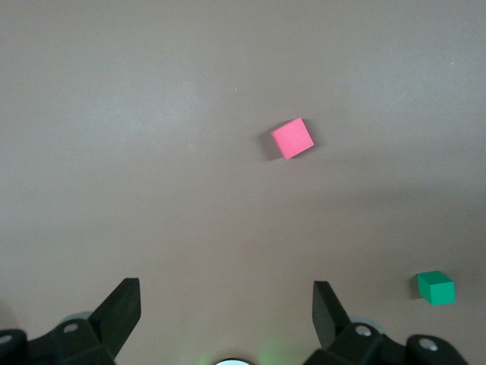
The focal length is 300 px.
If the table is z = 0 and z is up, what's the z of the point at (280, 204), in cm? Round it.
0
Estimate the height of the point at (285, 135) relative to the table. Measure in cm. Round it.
6
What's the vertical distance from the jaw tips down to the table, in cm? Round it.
48
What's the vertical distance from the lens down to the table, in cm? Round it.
63
